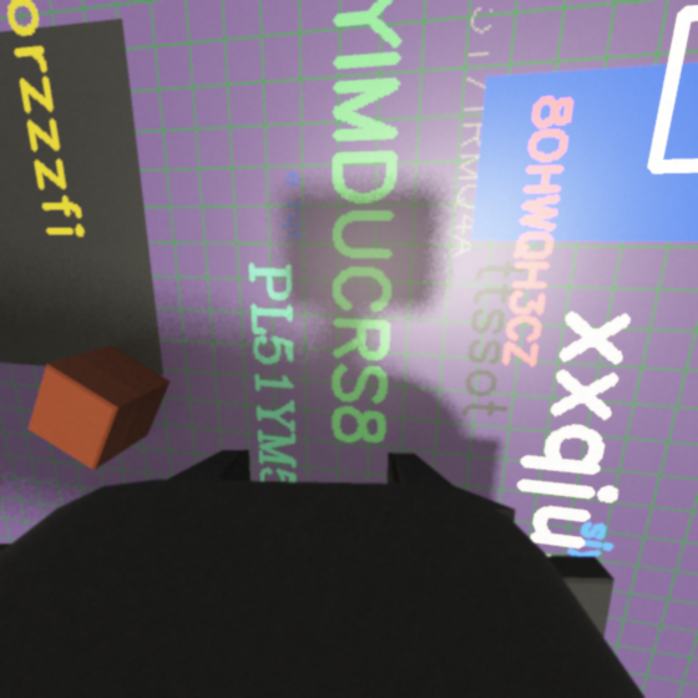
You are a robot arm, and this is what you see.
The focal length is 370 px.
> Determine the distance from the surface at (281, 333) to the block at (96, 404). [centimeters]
5.6 centimeters
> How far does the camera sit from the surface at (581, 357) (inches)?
4.0 inches
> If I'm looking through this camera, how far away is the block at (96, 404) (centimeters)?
10.5 centimeters
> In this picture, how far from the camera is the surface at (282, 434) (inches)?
4.9 inches
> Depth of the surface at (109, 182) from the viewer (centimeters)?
11.4 centimeters
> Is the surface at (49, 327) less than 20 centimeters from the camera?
yes
